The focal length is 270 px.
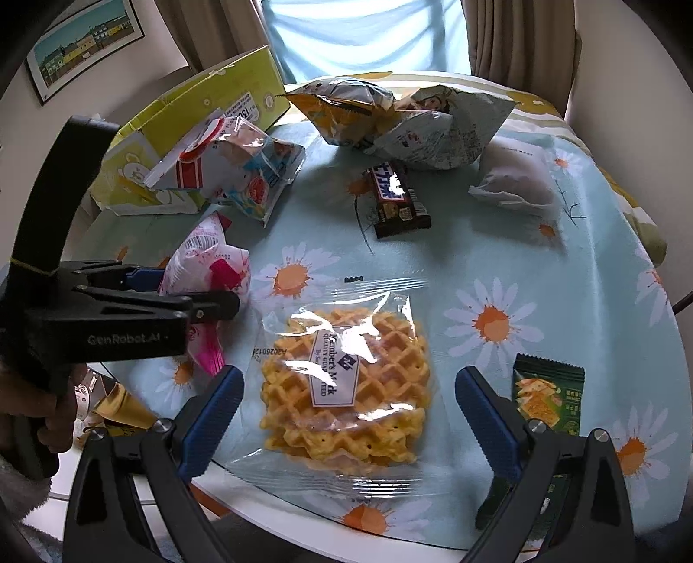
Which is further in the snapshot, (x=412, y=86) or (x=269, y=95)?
(x=412, y=86)

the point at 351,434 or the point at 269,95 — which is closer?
the point at 351,434

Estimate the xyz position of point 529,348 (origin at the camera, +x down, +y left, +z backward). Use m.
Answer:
(0.030, -0.105, -0.126)

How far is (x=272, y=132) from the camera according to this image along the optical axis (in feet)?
1.050

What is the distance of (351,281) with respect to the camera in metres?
0.171

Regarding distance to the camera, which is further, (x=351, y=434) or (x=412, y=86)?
(x=412, y=86)

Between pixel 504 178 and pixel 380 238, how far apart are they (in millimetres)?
107

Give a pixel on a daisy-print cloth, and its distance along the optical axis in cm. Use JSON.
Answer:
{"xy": [540, 259], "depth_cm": 15.2}

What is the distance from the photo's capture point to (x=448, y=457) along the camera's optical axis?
10.6 cm

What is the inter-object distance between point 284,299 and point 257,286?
27 mm

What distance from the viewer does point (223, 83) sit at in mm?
200

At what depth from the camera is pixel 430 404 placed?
4.85 inches

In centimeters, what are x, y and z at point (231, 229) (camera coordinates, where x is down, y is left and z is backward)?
(-6.2, 10.7, -22.2)

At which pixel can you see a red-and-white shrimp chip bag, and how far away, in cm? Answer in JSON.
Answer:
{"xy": [229, 168], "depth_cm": 18.4}

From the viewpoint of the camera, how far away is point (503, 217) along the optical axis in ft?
0.577

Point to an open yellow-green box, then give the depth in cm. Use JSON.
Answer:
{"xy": [208, 108], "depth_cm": 19.9}

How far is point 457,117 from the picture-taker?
165 millimetres

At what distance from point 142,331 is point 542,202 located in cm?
25.4

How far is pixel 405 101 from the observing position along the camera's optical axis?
16.9 centimetres

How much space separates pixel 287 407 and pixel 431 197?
0.183m

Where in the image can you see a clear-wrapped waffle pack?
(346, 389)
